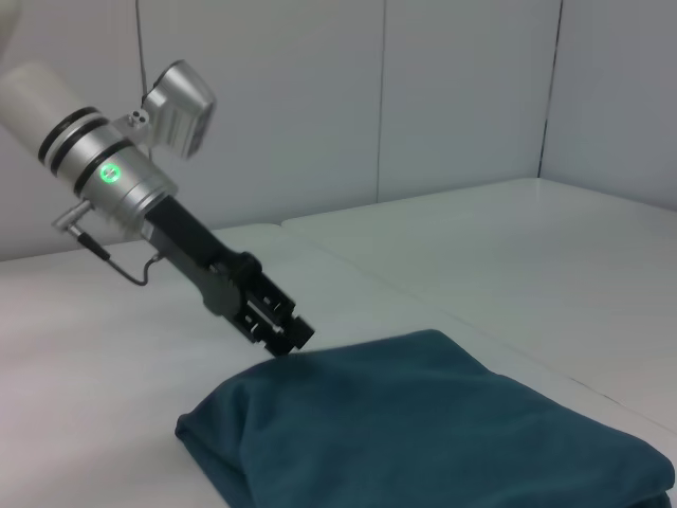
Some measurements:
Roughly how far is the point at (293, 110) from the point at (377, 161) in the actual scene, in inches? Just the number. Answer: 7.2
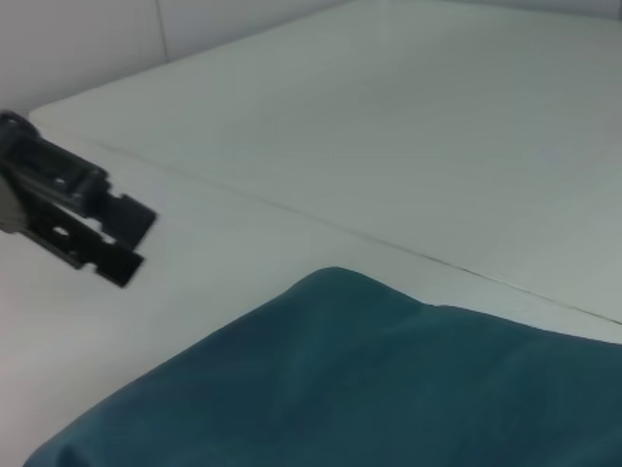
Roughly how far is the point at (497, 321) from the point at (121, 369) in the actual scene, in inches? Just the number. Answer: 8.7
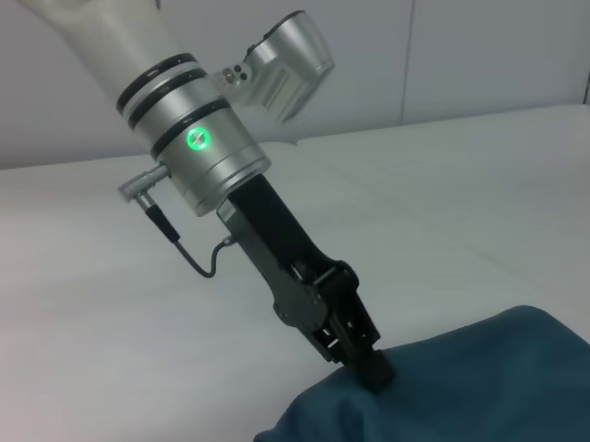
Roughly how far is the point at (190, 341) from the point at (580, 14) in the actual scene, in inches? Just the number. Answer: 36.9
